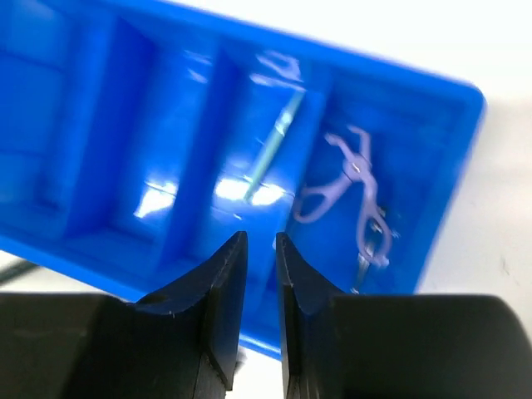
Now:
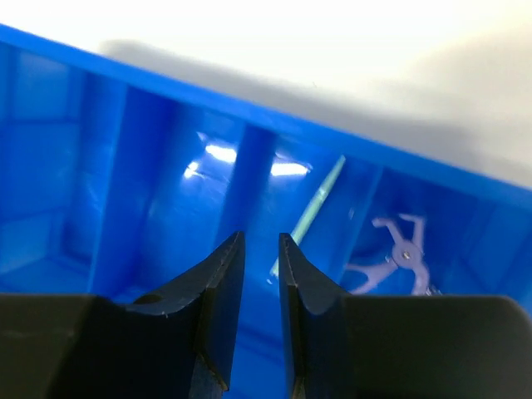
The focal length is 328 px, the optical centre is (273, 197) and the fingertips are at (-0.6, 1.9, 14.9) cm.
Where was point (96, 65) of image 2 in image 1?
out of view
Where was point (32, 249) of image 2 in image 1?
[9, 190]
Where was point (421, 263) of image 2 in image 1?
[370, 174]
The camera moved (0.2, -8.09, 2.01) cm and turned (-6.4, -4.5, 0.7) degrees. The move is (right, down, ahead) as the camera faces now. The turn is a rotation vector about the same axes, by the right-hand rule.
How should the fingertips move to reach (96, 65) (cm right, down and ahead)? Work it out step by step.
In image 1: out of view, so can't triangulate
Estimated depth ≈ 17.8 cm
Right of the camera ≈ -9.8 cm
Down from the camera ≈ -7.3 cm
Offset = (right, down, depth) - fingertips = (-9.8, -7.3, 17.8) - (-0.6, 1.9, 14.9) = (-9.2, -9.2, 2.9) cm
Between the fingers? no
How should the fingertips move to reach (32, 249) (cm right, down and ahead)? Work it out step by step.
In image 1: (9, 190)
Lens distortion: small
Without the rotation = (9, 190) rotated by (6.4, 4.5, -0.7) degrees = (47, 157)
Disparity in y = 157 - 249 = -92 px
Pixels from centre = 157 - 197 = -40 px
Depth = (focal length · move down - pixels from centre · move ahead) / disparity = (328 · (-8.09) - (-40) · 2.01) / (-92) = (-2653.52 - (-80.4)) / (-92) = -2573.12 / (-92) = 28.0 cm
Right of the camera ≈ -21.0 cm
Down from the camera ≈ 4.6 cm
Offset = (right, down, depth) - fingertips = (-21.0, 4.6, 28.0) - (-0.6, 1.9, 14.9) = (-20.4, 2.7, 13.1) cm
Between the fingers? no
